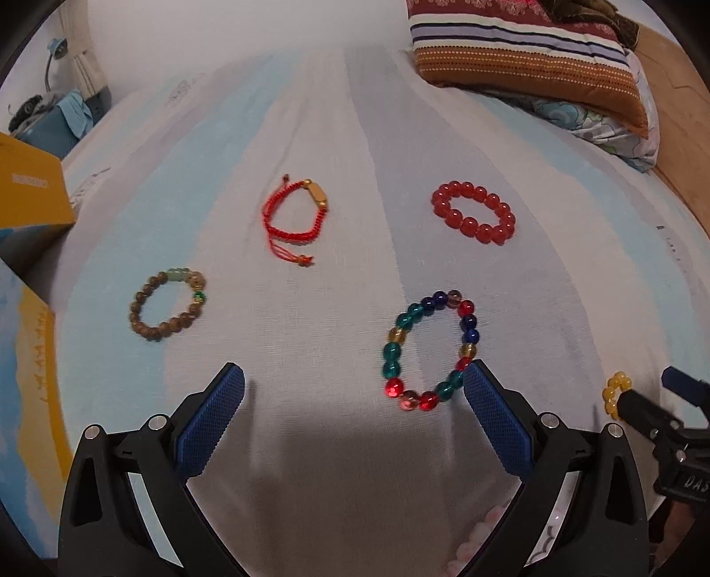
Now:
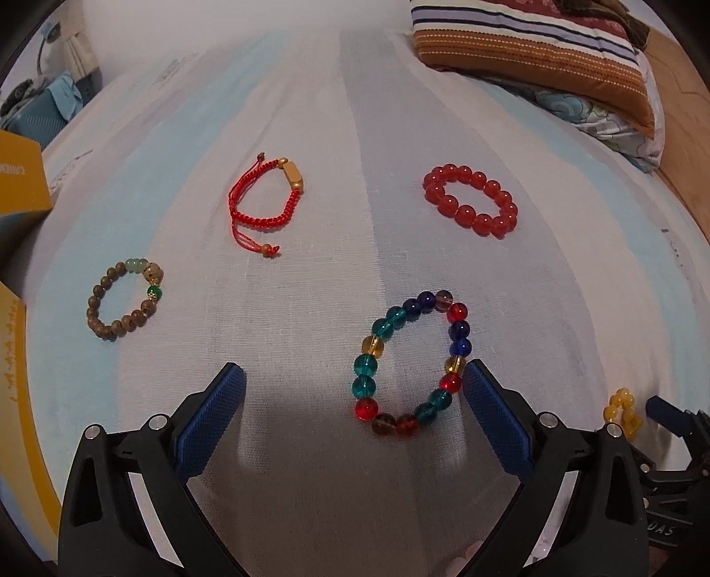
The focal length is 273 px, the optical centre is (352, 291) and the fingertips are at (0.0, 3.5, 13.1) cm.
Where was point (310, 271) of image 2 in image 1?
[341, 277]
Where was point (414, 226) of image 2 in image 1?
[426, 237]
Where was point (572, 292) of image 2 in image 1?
[567, 289]
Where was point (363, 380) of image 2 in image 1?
[391, 364]
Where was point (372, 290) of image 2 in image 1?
[395, 291]
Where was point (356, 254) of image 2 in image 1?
[379, 263]
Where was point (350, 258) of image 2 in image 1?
[374, 265]
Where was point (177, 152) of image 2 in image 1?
[204, 170]
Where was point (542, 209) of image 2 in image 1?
[538, 217]
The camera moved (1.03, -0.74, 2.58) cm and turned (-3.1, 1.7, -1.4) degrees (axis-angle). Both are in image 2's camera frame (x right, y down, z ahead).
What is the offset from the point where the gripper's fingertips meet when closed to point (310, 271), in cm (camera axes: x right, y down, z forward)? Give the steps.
Same point in image 1: (341, 277)
Lens distortion: small
With the camera's turn undone = (341, 277) rotated by (3.1, -1.7, 1.4) degrees = (333, 262)
Shift in x = 333 − 310 = 23 px
Pixels from centre = 333 − 352 = -19 px
Depth = (focal length × move right − pixels from centre × move ahead) ÷ shift = (273 × 1.03 − (-19) × 2.58) ÷ 23 = (281.19 − (-49.02)) ÷ 23 = 330.21 ÷ 23 = 14.4 cm
Right of the camera = (x − centre x) × depth ÷ focal length = (310 − 352) × 14.4 ÷ 273 = -2.2 cm
Down from the camera = (y − centre y) × depth ÷ focal length = (271 − 291) × 14.4 ÷ 273 = -1.1 cm
Offset = (right, down, depth) − fingertips = (-2.2, -1.1, 14.4) − (0.0, 3.5, 13.1) = (-2.2, -4.6, 1.3) cm
Would the fingertips close on that exact spot? no
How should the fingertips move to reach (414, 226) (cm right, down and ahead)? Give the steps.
Same point in image 1: (426, 237)
Lens distortion: small
With the camera's turn undone = (426, 237) rotated by (3.1, -1.7, 1.4) degrees = (420, 224)
Shift in x = 420 − 414 = 6 px, too small to triangulate
Depth ≈ 16.0 cm
Right of the camera ≈ 3.8 cm
Down from the camera ≈ -3.9 cm
Offset = (right, down, depth) − fingertips = (3.8, -3.9, 16.0) − (0.0, 3.5, 13.1) = (3.8, -7.4, 2.9) cm
Would the fingertips close on that exact spot? no
